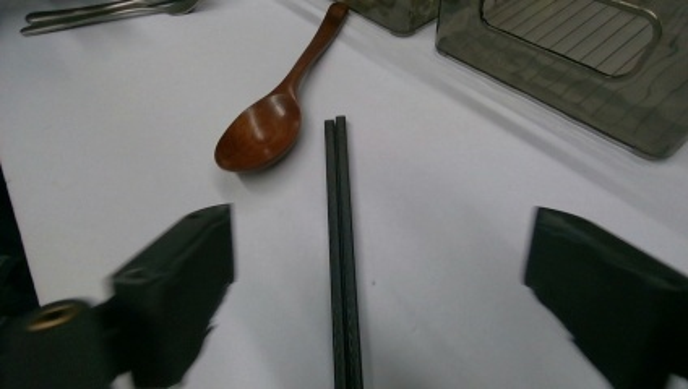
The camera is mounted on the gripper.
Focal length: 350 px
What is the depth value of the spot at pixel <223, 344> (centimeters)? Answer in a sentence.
The spot at pixel <223, 344> is at a depth of 14.2 centimeters.
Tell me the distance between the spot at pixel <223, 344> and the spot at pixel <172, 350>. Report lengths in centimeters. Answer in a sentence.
Between the spot at pixel <223, 344> and the spot at pixel <172, 350>, the distance is 9.0 centimeters.
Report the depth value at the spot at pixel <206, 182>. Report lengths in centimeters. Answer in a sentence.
From the viewpoint of this photo, the spot at pixel <206, 182> is 19.4 centimeters away.
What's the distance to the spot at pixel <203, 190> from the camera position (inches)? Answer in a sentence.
The spot at pixel <203, 190> sits 7.5 inches from the camera.
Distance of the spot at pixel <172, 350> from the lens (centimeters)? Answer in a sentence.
The estimated depth of the spot at pixel <172, 350> from the camera is 6.1 centimeters.
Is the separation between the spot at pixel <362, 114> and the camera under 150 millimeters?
No.
